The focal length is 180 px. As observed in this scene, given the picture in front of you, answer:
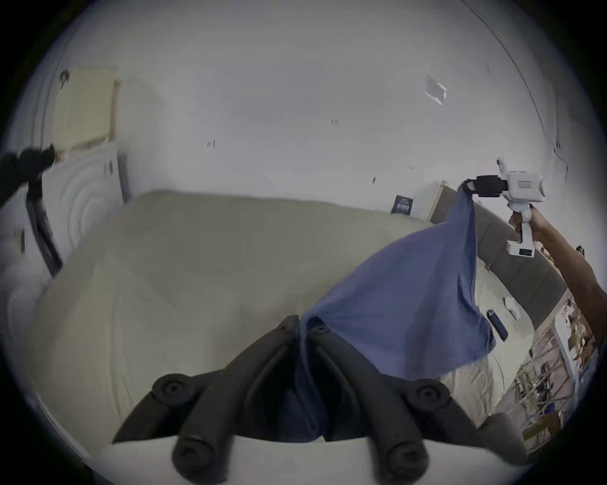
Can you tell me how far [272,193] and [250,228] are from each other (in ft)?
1.40

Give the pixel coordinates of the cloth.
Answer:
(393, 311)

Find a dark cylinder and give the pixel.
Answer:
(498, 325)

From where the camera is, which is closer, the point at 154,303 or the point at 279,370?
the point at 279,370

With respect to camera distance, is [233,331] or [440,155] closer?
[233,331]

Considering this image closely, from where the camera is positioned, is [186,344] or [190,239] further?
[190,239]

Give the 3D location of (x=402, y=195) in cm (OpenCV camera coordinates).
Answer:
(71.5, -34.7, 114.3)

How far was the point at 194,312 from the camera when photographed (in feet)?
1.04

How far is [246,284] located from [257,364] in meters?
0.38

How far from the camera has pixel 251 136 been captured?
0.81m

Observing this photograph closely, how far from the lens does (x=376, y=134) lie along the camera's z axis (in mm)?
888

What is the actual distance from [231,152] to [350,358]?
40.27 inches

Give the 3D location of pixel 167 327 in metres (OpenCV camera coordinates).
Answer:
(-0.277, 0.171, 0.269)

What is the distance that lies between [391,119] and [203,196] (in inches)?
46.51

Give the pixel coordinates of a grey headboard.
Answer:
[525, 278]

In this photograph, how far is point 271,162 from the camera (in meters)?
0.91

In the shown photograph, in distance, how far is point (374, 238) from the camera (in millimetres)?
750

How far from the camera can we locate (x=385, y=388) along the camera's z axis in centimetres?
4.5

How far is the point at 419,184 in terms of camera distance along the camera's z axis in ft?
3.66

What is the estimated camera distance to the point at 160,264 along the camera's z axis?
39.3 centimetres
